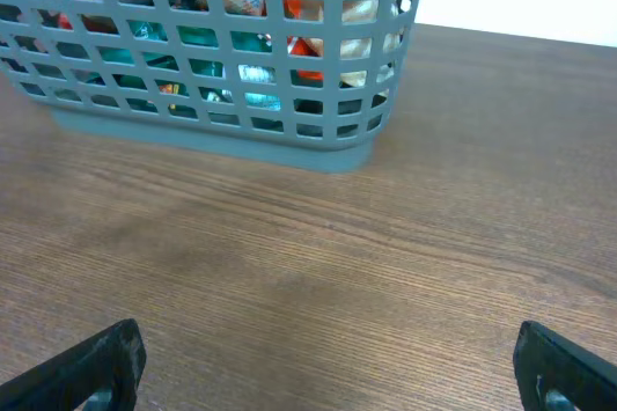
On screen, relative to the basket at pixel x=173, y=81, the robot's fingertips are lower.
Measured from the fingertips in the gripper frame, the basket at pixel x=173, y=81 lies 12.1 cm left, 3.6 cm up and 22.5 cm forward.
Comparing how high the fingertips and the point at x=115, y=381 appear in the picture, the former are higher.
